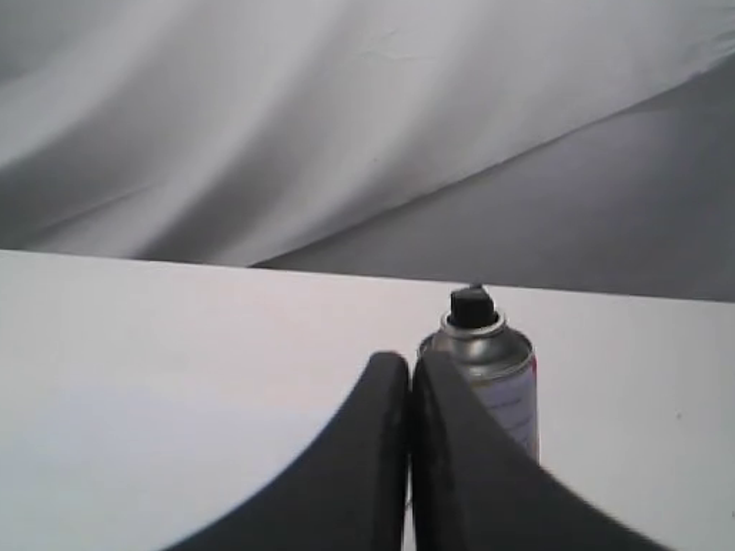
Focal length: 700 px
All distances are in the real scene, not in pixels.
Estimate the distance that separates the point at 451,217 and the point at 431,79.
202mm
Find the spray can and give the pixel.
501,383
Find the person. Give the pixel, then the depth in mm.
not visible
